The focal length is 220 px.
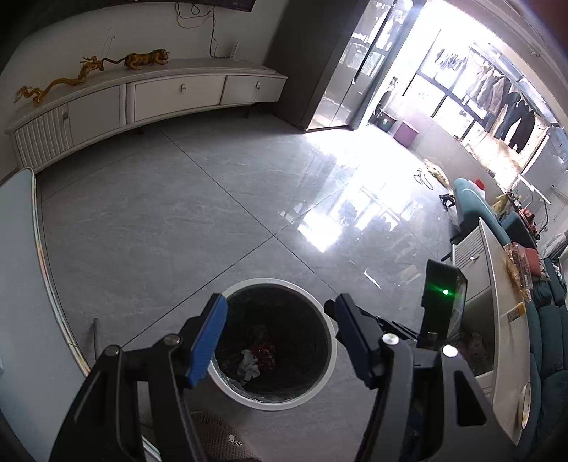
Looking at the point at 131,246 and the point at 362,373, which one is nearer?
the point at 362,373

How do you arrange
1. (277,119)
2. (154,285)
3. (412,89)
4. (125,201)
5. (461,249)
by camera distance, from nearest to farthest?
(154,285) < (125,201) < (461,249) < (277,119) < (412,89)

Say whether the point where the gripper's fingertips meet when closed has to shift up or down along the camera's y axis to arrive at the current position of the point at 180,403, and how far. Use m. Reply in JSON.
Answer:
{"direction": "down", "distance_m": 0.017}

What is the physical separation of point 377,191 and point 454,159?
8.443ft

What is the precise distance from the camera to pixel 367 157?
5.818 ft

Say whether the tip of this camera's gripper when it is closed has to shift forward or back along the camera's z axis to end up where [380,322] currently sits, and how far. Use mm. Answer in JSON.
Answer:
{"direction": "forward", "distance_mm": 96}

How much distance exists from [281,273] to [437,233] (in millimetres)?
1477

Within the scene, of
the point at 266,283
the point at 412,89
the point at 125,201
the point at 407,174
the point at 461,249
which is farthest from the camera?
the point at 412,89

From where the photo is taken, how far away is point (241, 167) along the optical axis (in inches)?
41.12

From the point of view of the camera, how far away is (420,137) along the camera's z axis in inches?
108.20

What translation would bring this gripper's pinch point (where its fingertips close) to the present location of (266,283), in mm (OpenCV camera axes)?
(-28, 49, 281)

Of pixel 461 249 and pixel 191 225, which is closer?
pixel 191 225

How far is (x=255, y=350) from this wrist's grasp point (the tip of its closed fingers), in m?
0.425

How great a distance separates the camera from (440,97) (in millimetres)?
2218

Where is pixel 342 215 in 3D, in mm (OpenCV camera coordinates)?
(317, -124, 1085)

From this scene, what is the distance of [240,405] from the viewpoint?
0.449m

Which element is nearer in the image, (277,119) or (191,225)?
(191,225)

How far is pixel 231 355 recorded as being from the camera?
0.451 m

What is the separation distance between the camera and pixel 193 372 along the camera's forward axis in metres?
0.067

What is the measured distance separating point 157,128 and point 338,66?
4.200 ft

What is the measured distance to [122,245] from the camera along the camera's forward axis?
59.5 cm

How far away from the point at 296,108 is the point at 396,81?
84.52 inches

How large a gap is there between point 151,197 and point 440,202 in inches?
104.16

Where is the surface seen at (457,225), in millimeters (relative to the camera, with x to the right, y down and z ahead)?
(1951, -153, 1832)

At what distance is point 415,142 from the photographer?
2844 mm

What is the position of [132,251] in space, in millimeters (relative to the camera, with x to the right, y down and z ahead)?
(-491, 39, 600)

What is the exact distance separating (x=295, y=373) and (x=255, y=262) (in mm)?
413
